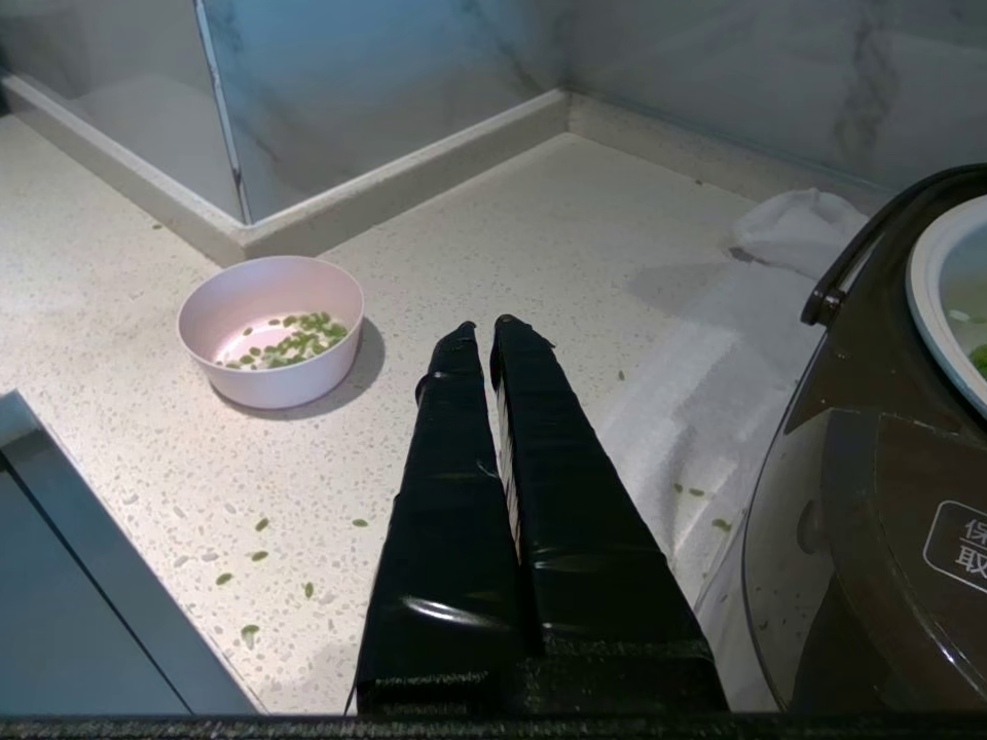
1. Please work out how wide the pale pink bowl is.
Close to 4.6 inches.
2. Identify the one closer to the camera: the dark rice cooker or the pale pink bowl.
Closer: the dark rice cooker
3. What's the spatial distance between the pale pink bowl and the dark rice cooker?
Looks like 12.8 inches.
